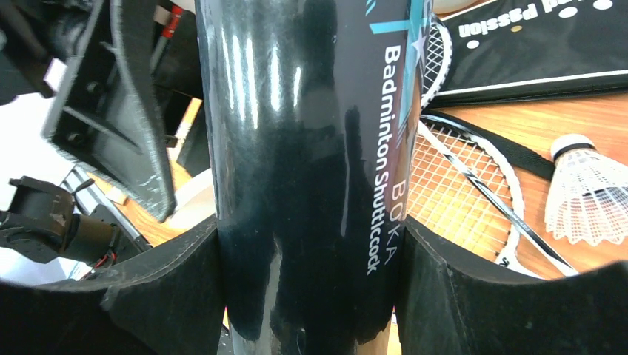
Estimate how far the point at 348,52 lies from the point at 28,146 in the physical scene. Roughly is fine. 795 millimetres
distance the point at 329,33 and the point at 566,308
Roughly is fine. 63 millimetres
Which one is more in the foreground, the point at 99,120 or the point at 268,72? the point at 268,72
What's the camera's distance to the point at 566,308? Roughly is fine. 42 millimetres
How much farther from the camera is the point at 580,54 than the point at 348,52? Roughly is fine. 197 millimetres
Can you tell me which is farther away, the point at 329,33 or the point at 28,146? the point at 28,146
